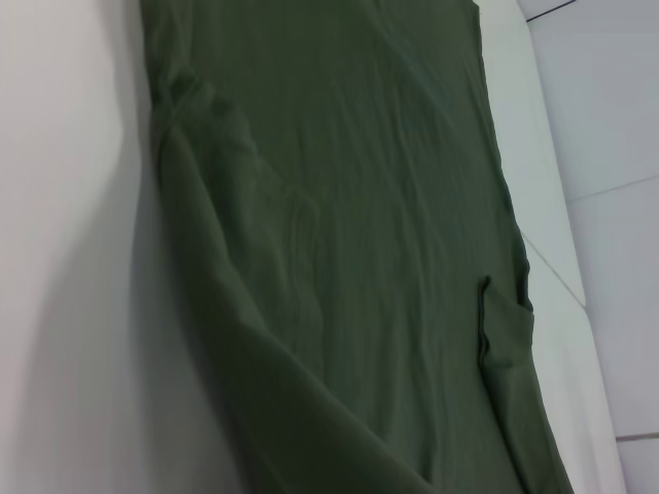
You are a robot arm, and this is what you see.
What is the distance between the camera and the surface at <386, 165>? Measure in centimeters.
41.9 centimeters
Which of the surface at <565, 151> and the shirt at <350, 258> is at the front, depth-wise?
the shirt at <350, 258>
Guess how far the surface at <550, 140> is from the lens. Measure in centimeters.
105.3 centimeters
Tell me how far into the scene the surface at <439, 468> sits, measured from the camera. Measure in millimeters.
362 millimeters
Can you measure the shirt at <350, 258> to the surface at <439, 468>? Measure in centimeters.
13.4 centimeters
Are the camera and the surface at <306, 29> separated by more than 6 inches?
yep
